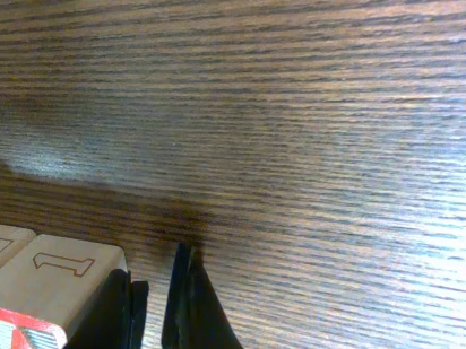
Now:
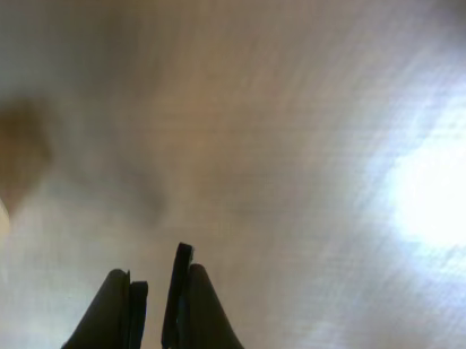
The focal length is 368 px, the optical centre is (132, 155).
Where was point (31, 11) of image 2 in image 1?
[233, 85]
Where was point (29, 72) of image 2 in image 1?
[209, 150]
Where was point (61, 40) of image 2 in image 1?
[262, 120]
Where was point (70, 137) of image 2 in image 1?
[238, 228]
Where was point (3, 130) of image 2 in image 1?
[155, 206]
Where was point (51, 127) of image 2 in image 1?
[217, 213]
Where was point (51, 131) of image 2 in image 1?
[215, 218]
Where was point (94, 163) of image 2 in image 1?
[260, 262]
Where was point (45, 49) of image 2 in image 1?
[238, 127]
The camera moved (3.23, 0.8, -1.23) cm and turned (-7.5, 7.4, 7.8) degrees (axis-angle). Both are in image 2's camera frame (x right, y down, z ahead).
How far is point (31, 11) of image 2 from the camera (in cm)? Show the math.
Match in image 1: (233, 85)
Lens distortion: small
With the camera's turn undone = (233, 85) rotated by (7.5, -7.4, -7.8) degrees = (172, 26)
Parallax in x = 172 − 31 = 141 px
Pixels from centre = 172 − 132 = 40 px
Depth = (focal length × move right − pixels from centre × move ahead) / parallax = (368 × 3.23 − 40 × (-1.23)) / 141 = (1188.64 − (-49.2)) / 141 = 1237.84 / 141 = 8.8 cm
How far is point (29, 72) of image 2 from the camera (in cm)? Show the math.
Match in image 1: (209, 150)
Lens distortion: small
With the camera's turn undone = (209, 150) rotated by (7.5, -7.4, -7.8) degrees = (156, 95)
Parallax in x = 156 − 29 = 127 px
Pixels from centre = 156 − 132 = 24 px
Depth = (focal length × move right − pixels from centre × move ahead) / parallax = (368 × 3.23 − 24 × (-1.23)) / 127 = (1188.64 − (-29.52)) / 127 = 1218.16 / 127 = 9.6 cm
